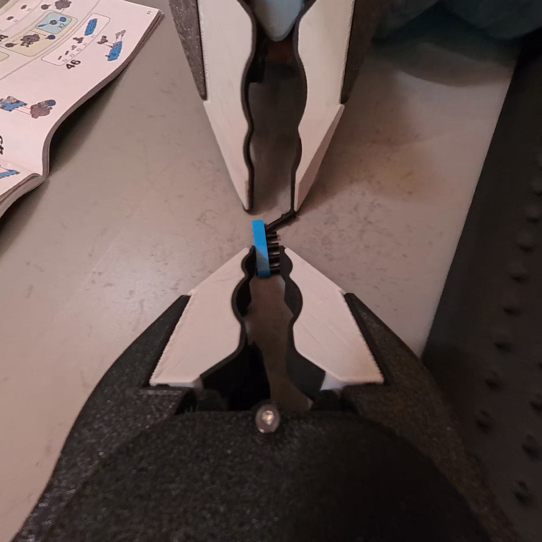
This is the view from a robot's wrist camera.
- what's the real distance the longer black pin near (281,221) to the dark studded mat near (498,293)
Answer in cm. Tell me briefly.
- 13.7 cm or so.
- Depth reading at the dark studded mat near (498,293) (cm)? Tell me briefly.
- Maybe 13.3 cm.
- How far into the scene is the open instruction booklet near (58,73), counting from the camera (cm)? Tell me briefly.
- Estimated at 17.5 cm.
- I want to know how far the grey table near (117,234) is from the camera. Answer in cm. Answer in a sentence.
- It's about 15.5 cm away.
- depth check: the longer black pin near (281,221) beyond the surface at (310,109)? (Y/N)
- Y
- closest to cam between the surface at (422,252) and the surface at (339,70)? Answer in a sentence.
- The nearer one is the surface at (339,70).
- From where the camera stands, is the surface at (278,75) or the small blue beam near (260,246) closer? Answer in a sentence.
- Pretty sure it's the small blue beam near (260,246).
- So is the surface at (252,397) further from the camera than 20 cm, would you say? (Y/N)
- N
